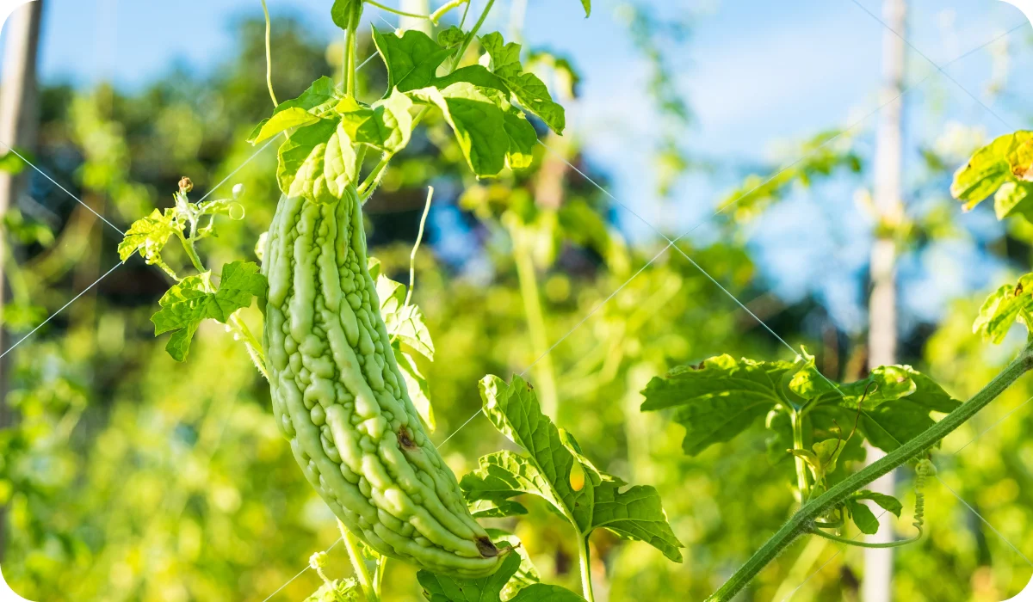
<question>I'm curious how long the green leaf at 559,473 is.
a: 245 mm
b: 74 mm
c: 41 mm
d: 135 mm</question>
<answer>d</answer>
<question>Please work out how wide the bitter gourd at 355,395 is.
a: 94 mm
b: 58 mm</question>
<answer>b</answer>
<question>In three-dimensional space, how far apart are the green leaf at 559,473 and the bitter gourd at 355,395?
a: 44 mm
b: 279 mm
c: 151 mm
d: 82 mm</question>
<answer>c</answer>
